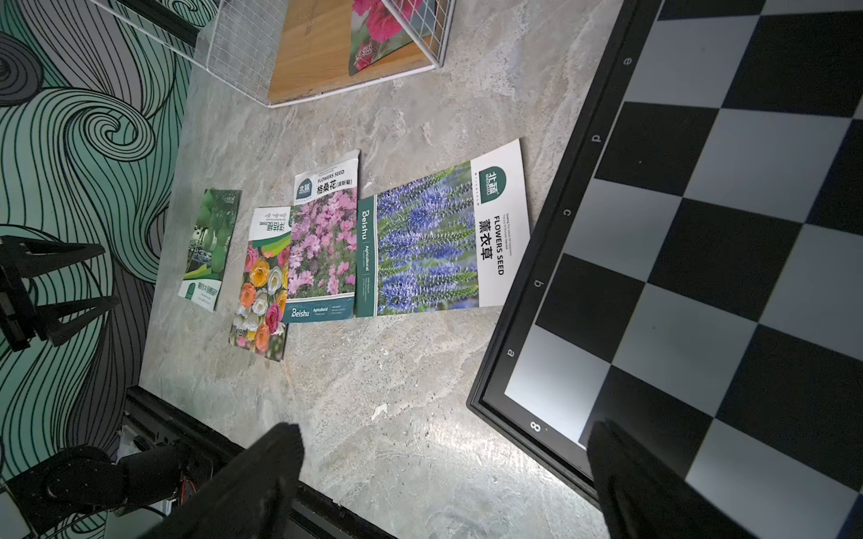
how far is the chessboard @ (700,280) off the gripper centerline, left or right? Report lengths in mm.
113 millimetres right
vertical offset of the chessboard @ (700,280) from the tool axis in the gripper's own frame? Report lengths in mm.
24 millimetres up
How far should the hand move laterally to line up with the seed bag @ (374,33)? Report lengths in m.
0.071 metres left
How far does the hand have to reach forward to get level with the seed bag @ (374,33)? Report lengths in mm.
322 millimetres
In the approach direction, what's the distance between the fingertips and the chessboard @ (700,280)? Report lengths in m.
0.054 metres
